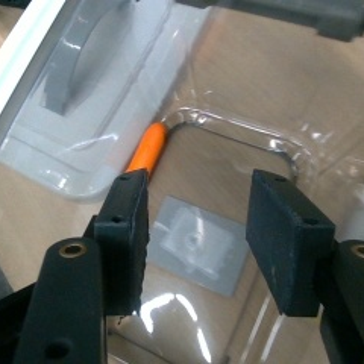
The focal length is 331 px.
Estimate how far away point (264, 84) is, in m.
0.263
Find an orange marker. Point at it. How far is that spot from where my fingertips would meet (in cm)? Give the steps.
Where the fingertips would meet: at (192, 200), depth: about 11.2 cm
Orange marker: at (147, 151), depth: about 24.9 cm
Ahead = object depth - fingertip depth = 24.9 - 11.2 = 13.7 cm
Right of the fingertips: about -2.3 cm
Down from the fingertips: about -3.0 cm
Straight-line distance = sqrt(ahead^2 + right^2 + down^2) = sqrt(13.7^2 + (-2.3)^2 + (-3.0)^2) = 14.2 cm
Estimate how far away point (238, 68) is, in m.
0.271
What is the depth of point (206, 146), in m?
0.258
